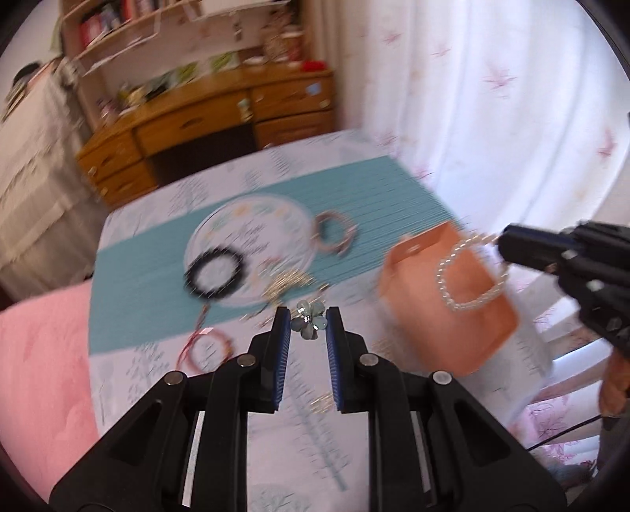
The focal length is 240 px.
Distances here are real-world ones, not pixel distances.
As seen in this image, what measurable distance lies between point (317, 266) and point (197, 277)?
172 millimetres

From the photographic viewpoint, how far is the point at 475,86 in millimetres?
275

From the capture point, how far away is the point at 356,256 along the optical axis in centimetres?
32.4

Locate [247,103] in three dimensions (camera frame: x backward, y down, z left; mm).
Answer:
(-800, -559, 239)

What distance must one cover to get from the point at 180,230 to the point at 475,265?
0.461 m

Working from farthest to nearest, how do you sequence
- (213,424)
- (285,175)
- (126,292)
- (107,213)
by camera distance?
(107,213) > (285,175) > (126,292) > (213,424)

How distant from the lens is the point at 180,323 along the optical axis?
0.278 metres

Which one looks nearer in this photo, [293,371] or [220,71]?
[293,371]

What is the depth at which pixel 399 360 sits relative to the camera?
0.236 meters

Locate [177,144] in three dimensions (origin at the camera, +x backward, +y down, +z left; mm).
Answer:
(-829, -427, 541)

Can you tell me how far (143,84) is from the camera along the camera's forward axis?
90.4 cm

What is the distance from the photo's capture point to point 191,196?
433 mm

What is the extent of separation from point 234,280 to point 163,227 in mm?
206

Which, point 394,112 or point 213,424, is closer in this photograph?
point 213,424

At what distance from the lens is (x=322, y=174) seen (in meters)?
0.439

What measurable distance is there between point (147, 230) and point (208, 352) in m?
0.278

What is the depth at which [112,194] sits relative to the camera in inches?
33.58

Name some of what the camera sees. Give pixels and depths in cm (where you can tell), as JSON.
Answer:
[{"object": "pink cushion", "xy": [43, 362]}, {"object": "white curtain", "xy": [512, 118]}, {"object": "open orange box", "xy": [441, 306], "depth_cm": 26.6}, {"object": "pale green flower brooch", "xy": [309, 323], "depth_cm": 13.3}]
